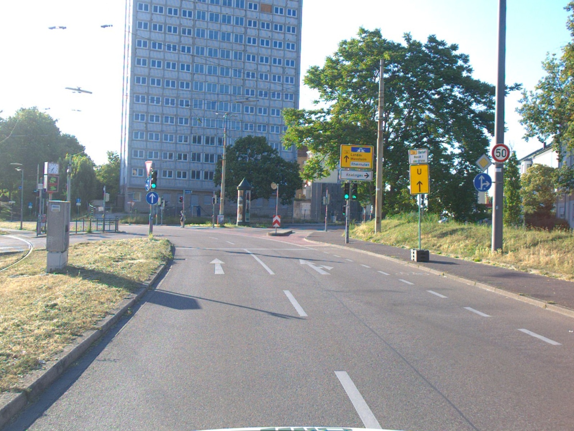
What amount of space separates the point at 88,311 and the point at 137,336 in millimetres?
1369

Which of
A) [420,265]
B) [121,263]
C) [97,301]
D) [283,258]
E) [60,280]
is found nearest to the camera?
[97,301]

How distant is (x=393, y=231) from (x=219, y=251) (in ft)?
40.4

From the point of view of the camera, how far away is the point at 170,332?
7411 millimetres

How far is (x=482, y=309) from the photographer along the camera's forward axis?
995 cm

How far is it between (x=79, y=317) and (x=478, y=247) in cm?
1639

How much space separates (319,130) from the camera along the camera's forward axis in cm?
5301

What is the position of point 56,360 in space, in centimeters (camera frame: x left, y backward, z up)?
(218, -546, -131)

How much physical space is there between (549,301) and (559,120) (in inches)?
708

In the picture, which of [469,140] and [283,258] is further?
[469,140]

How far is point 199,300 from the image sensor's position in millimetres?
10270

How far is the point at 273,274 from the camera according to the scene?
14.6 meters

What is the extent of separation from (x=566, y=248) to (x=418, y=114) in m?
34.2

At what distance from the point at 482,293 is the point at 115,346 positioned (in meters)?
7.78

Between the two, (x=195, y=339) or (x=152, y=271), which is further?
(x=152, y=271)

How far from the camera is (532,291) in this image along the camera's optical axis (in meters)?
11.4

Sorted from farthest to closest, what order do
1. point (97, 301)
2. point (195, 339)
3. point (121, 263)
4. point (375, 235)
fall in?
point (375, 235) > point (121, 263) > point (97, 301) > point (195, 339)

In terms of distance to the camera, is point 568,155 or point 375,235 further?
point 375,235

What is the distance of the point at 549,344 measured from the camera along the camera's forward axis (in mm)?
7182

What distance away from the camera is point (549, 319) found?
29.5 ft

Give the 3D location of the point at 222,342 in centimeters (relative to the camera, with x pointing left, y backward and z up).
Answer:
(77, -693, -144)

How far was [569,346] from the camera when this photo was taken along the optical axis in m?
7.14

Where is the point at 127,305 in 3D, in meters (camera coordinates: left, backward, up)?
(2.48, -9.01, -1.33)
